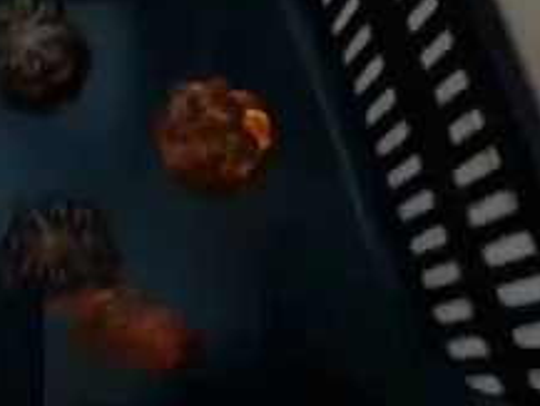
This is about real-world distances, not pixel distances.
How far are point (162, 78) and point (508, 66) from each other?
0.259ft

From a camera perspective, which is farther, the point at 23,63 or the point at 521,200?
the point at 23,63

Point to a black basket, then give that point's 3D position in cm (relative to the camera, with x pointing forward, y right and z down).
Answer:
(441, 105), at (15.0, 2.8, -1.7)

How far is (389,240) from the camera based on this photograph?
7.00 inches

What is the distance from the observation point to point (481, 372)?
0.159m

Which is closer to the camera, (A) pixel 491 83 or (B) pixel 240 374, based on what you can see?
(A) pixel 491 83

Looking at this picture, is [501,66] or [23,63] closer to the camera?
[501,66]

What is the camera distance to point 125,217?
0.178 m

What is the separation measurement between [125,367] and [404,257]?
0.200ft

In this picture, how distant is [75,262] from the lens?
165 mm

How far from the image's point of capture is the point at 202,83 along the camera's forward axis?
0.175m

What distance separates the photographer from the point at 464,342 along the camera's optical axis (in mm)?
164

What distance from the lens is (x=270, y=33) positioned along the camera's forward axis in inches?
7.45

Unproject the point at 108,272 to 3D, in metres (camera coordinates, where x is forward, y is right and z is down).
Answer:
(0.170, -0.034, 0.015)

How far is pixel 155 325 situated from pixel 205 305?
0.041 feet

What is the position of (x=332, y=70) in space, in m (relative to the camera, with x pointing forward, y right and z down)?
(0.185, 0.013, -0.029)

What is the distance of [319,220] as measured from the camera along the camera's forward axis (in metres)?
0.180

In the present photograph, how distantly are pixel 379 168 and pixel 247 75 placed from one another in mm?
35
